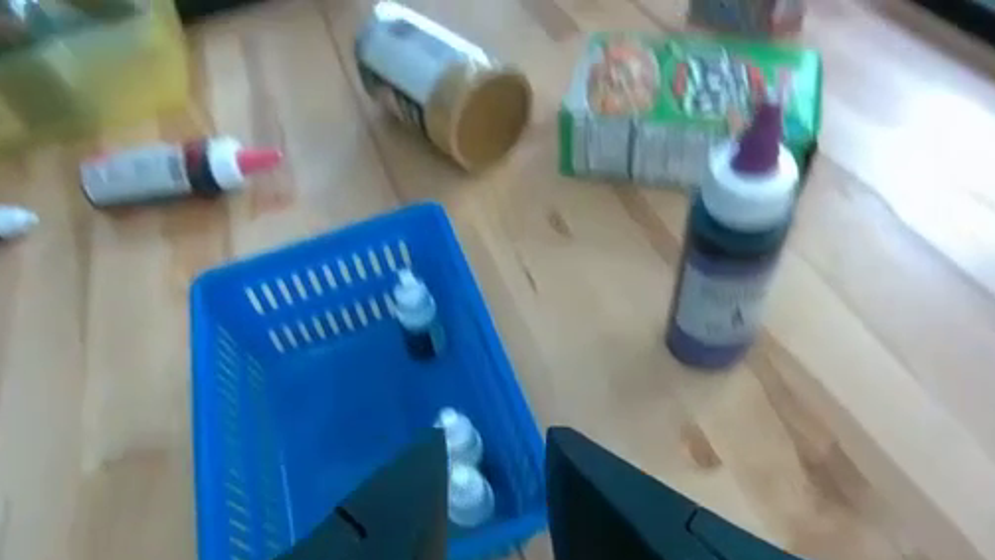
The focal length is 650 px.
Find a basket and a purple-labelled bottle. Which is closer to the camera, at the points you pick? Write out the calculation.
Basket: pixel (317, 398), depth ~ 29.6 cm
Purple-labelled bottle: pixel (742, 204), depth ~ 20.6 cm
Depths: 20.6 < 29.6
Closer: purple-labelled bottle
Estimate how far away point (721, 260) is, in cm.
22.4
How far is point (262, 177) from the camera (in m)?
0.408
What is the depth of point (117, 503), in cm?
28.3
